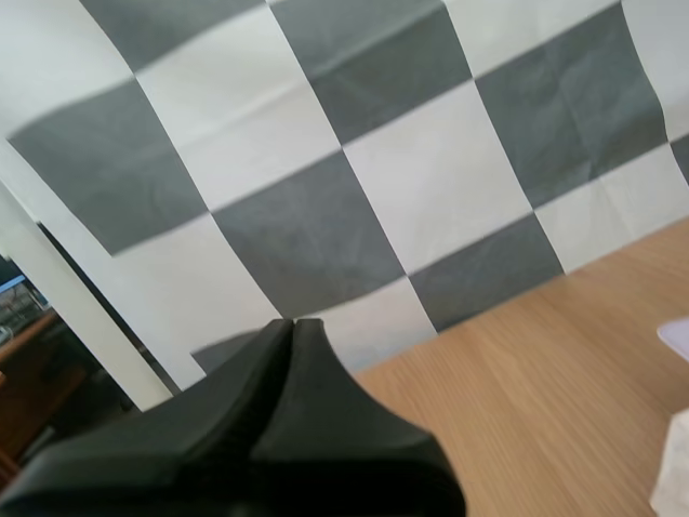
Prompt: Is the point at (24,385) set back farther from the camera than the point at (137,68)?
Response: Yes

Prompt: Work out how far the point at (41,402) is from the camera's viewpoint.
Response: Roughly 301.1 cm from the viewpoint.

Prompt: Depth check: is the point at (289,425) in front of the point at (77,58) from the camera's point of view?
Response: Yes

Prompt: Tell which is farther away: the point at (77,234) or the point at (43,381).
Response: The point at (43,381) sits farther back.

